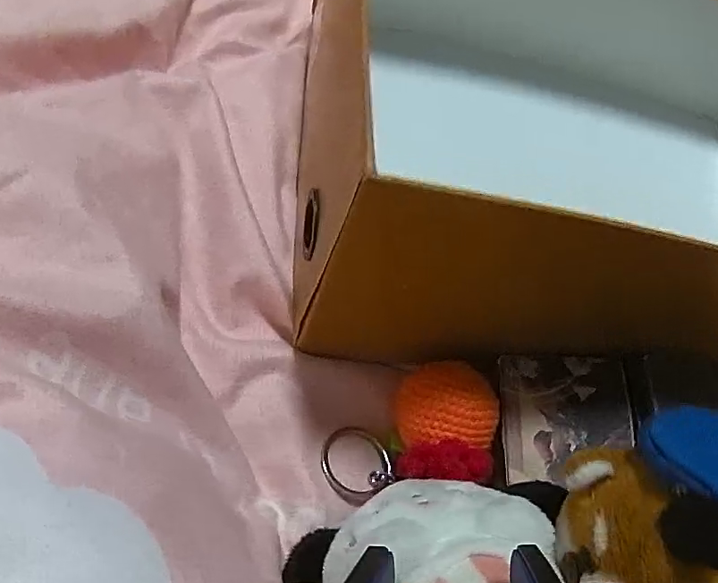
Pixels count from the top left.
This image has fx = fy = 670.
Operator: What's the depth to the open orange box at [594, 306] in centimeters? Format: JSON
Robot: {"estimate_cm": 23.0}
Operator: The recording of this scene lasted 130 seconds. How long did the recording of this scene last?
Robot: The recording lasted 130 seconds.
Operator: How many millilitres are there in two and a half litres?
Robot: 2,500 millilitres
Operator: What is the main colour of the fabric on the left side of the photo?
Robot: The fabric is mainly pink.
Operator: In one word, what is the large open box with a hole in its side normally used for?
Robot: Storage
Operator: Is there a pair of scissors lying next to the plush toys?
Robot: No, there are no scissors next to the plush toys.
